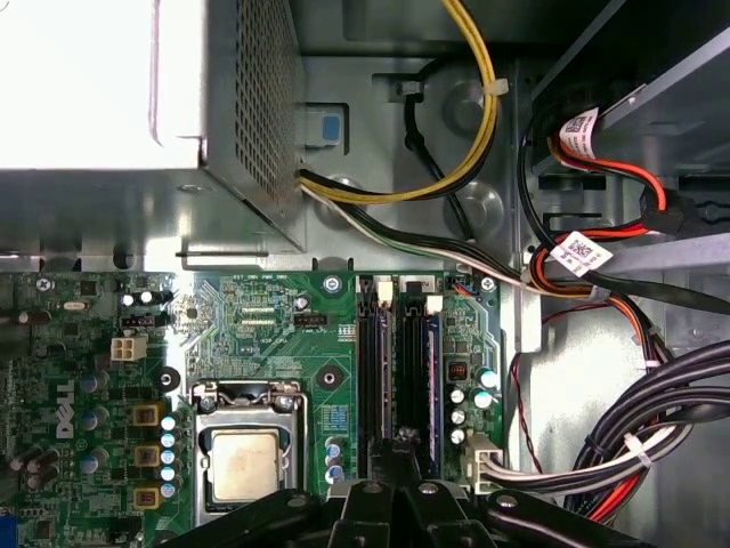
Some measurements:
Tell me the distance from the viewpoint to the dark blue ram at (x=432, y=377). 19.1 centimetres
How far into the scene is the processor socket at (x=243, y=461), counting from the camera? 20.1 centimetres
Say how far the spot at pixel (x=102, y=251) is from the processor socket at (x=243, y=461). 11.4 centimetres
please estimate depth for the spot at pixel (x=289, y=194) 16.3 centimetres
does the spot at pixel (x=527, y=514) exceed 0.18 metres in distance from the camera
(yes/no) no
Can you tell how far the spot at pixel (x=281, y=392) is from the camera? 20.5 centimetres
